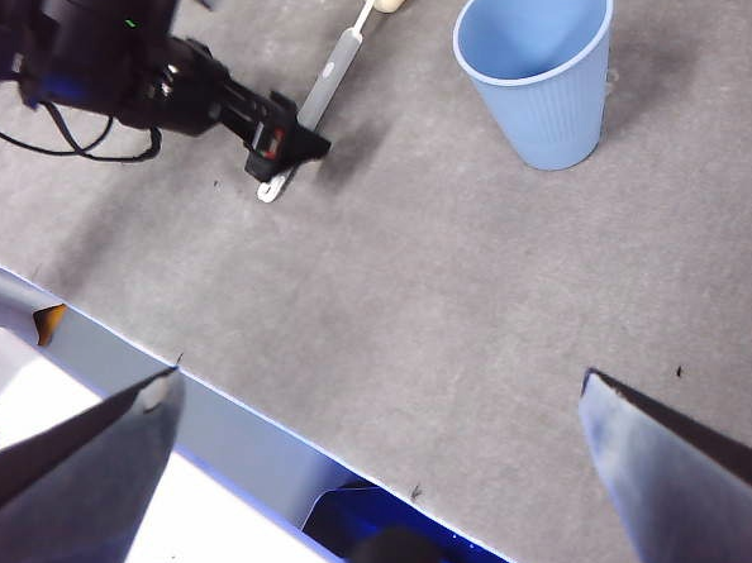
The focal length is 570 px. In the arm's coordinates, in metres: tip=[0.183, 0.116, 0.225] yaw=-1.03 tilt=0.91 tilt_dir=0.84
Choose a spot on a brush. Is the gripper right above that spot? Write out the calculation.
Brush: at (333, 77)
Spot straight below the gripper: (522, 494)
Error right in the picture ≈ -0.119 m
Error up in the picture ≈ 0.329 m
Picture right, in the arm's axes = (cos(yaw), sin(yaw)) = (cos(-1.03), sin(-1.03)) = (0.515, -0.857)
Picture up, in the arm's axes = (-sin(yaw), cos(yaw)) = (0.857, 0.515)
Move = error right × picture right + error up × picture up = -0.119 × (0.515, -0.857) + 0.329 × (0.857, 0.515) = (0.221, 0.271) m
Target = tip + move = (0.183, 0.116) + (0.221, 0.271) = (0.404, 0.387) m
Distance to move = √(0.221² + 0.271²) = 0.350 m
Lined up (within 0.02 m)? 0.350 ≥ 0.02, so no
